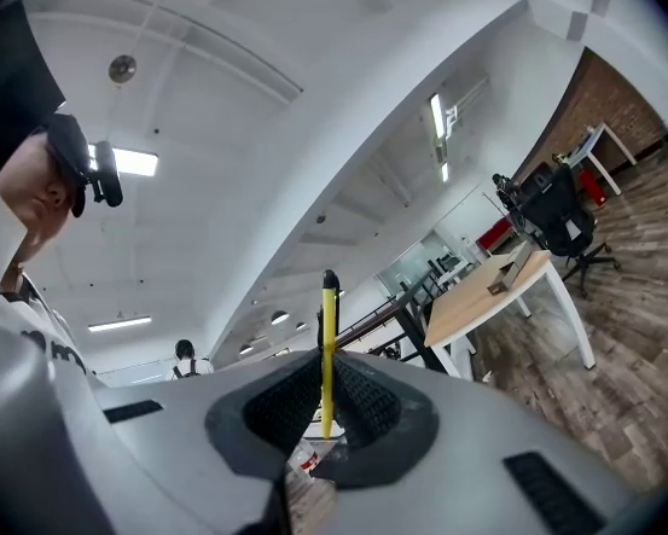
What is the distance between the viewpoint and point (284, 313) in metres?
4.69

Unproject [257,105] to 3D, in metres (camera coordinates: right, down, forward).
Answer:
(-0.899, -1.933, 1.631)

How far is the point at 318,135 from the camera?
157.4cm

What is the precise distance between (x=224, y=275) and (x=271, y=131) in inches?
92.14

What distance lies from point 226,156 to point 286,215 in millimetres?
1332

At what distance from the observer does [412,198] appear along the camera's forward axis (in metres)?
6.24

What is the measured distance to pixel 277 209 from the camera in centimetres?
194.4

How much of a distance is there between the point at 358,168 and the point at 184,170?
2218 millimetres

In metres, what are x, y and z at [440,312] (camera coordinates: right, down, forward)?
(0.833, 0.353, 1.306)

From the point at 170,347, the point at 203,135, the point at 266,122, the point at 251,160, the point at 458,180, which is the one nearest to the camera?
the point at 203,135

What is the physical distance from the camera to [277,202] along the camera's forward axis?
76.66 inches

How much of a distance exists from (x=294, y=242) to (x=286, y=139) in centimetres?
122.5

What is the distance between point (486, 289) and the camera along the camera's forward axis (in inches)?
37.07

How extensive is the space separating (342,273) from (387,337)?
3256mm

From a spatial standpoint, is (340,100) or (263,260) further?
(263,260)

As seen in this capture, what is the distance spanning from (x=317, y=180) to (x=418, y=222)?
5.74 m

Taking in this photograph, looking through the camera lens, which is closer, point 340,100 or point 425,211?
point 340,100

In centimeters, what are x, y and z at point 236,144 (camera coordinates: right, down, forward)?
(-127.3, -160.9, 192.1)

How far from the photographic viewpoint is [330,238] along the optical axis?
5641 millimetres

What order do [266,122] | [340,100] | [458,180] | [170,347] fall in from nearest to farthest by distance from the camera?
1. [340,100]
2. [266,122]
3. [170,347]
4. [458,180]

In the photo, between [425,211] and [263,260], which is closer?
[263,260]

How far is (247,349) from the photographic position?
5.99 metres

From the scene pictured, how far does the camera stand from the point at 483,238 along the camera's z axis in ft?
15.50
